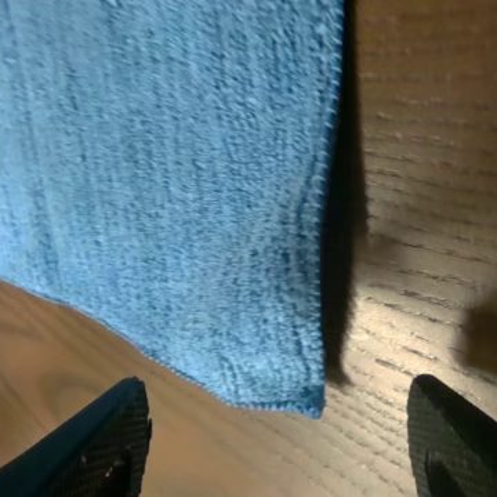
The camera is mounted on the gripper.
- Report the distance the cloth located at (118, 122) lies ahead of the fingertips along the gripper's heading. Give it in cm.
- About 8.0cm along the axis.
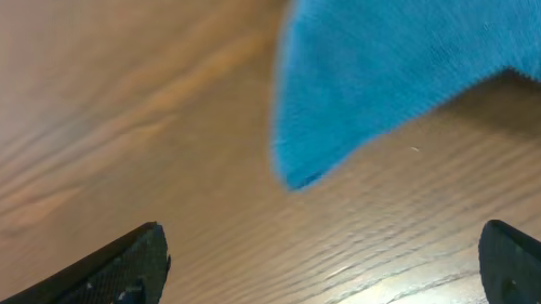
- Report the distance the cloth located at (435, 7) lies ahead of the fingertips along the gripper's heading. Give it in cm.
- About 6.8cm along the axis.
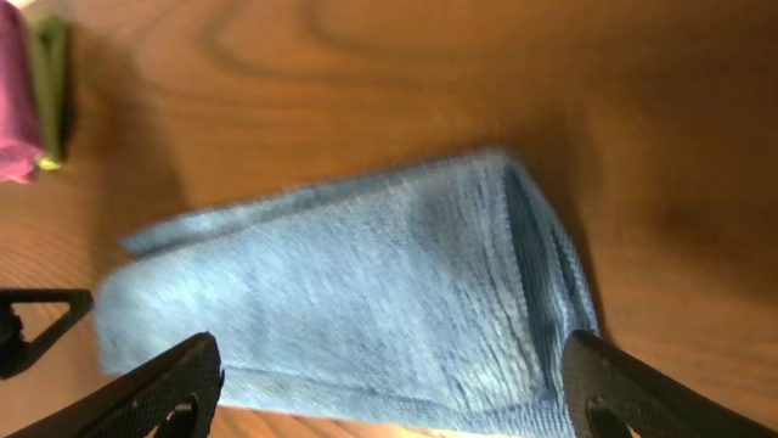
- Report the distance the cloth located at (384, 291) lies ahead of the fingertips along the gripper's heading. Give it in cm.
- About 7.0cm along the axis.
